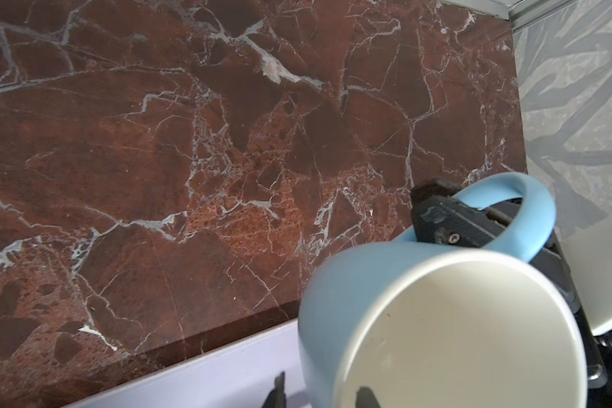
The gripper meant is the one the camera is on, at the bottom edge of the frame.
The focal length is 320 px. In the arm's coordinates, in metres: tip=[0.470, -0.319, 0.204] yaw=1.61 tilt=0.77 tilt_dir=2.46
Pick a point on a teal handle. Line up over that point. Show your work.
Teal handle: at (521, 241)
Where the gripper would land: (191, 311)
Offset right in the picture ≈ 0.060 m
Offset up in the picture ≈ 0.045 m
Picture right, in the arm's axes = (cos(yaw), sin(yaw)) = (cos(1.61), sin(1.61)) = (-0.039, 0.999)
Picture up, in the arm's axes = (-sin(yaw), cos(yaw)) = (-0.999, -0.039)
Move = offset right × picture right + offset up × picture up = 0.060 × (-0.039, 0.999) + 0.045 × (-0.999, -0.039) = (-0.047, 0.058) m
New position = tip + move = (0.470, -0.319) + (-0.047, 0.058) = (0.423, -0.261) m
Length of the move = √((-0.047)² + 0.058²) = 0.075 m
Lined up to begin with (within 0.02 m)? 0.075 ≥ 0.02, so no
